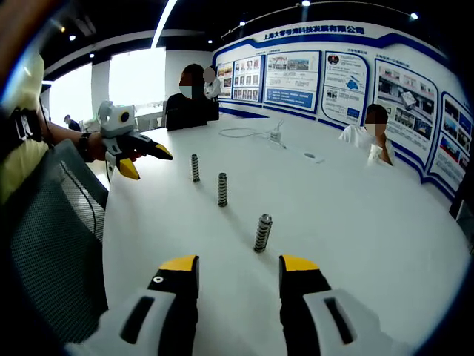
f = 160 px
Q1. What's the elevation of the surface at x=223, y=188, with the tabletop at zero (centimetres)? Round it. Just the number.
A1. 4

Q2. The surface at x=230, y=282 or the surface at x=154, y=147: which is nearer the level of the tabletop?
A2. surface at x=230, y=282

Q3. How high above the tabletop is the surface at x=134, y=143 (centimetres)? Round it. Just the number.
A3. 9

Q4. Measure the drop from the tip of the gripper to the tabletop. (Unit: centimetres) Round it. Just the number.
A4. 5

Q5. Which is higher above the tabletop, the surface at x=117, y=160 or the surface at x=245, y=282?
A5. surface at x=117, y=160

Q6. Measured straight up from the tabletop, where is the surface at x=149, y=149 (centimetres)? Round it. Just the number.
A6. 7

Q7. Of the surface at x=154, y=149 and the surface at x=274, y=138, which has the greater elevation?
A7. surface at x=154, y=149

